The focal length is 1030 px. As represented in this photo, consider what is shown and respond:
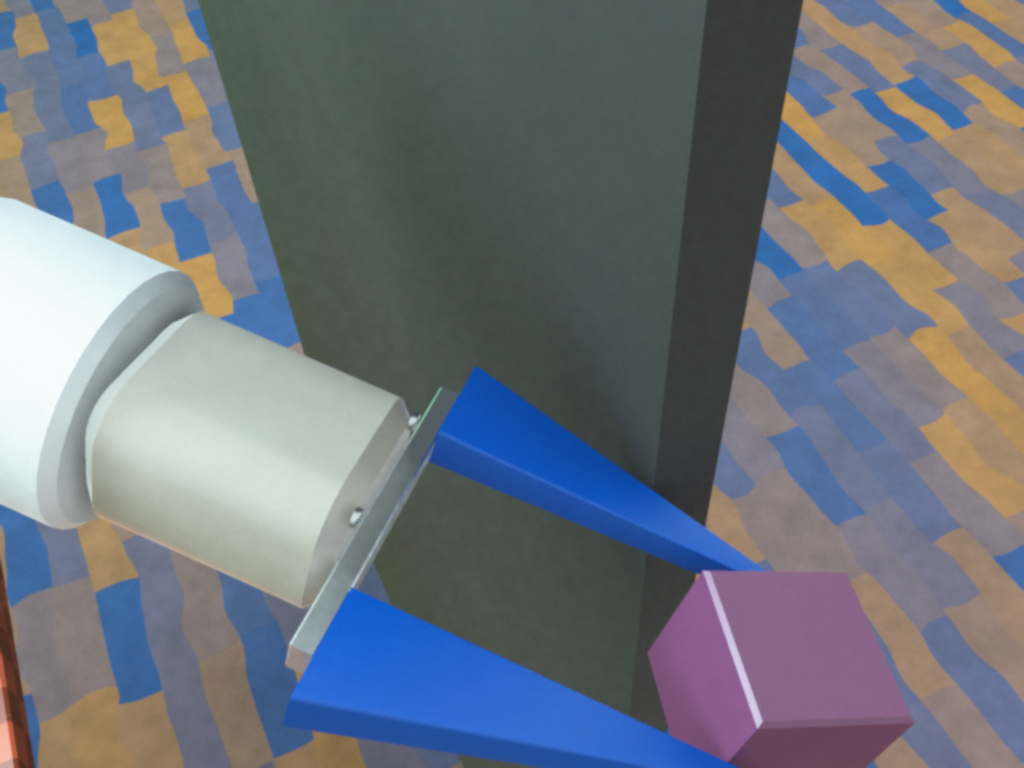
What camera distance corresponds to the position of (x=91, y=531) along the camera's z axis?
1.60 metres

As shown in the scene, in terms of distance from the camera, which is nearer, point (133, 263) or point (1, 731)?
point (133, 263)

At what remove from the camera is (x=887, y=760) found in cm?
131.9

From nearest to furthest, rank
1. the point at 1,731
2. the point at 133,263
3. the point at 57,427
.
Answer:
the point at 57,427
the point at 133,263
the point at 1,731

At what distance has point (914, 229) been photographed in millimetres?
1955

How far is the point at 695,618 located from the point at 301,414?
0.10 m

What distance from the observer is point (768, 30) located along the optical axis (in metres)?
0.18

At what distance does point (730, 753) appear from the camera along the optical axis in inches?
8.78

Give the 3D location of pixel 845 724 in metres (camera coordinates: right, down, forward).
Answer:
(0.072, 0.073, 0.220)

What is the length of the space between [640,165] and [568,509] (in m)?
0.10

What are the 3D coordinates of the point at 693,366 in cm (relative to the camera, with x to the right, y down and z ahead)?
(4.3, -0.4, 24.2)

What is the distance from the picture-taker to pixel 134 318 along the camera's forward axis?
23.2 cm

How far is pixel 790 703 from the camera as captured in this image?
219 mm

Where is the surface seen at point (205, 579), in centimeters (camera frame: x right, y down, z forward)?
(-45.9, 29.3, 153.4)

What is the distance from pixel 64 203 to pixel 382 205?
187.5cm

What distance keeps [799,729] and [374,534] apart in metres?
0.10

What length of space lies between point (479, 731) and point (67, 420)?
0.11m

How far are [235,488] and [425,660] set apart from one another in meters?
0.06

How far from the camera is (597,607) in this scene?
14.89 inches

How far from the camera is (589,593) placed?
382 millimetres

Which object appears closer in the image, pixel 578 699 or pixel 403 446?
pixel 578 699

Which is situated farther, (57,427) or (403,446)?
(403,446)

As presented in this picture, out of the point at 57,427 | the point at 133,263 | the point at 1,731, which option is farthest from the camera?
the point at 1,731
